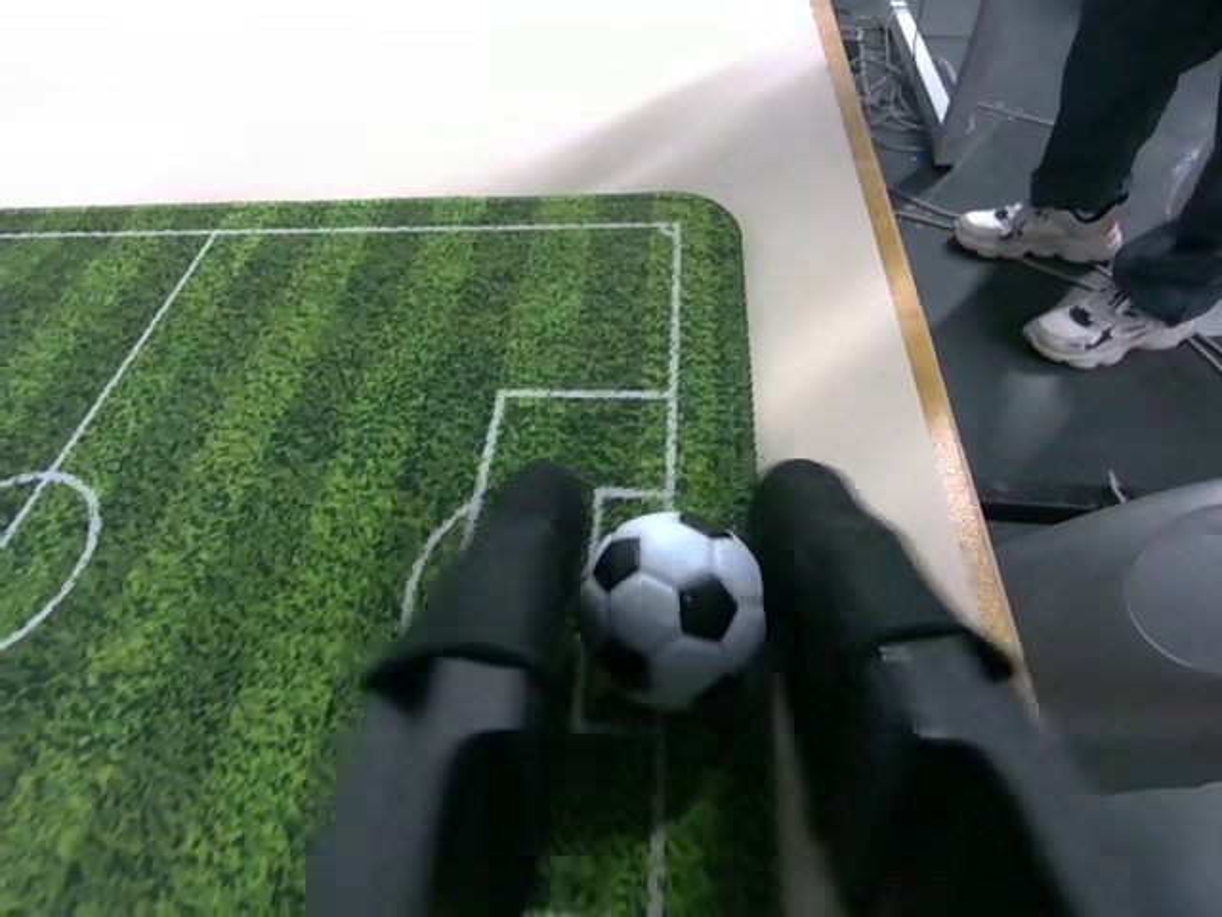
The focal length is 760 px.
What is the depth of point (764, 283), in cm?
15.3
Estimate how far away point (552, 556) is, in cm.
7.7
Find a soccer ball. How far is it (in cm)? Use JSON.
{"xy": [673, 608], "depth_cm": 8.0}
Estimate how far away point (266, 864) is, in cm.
8.6
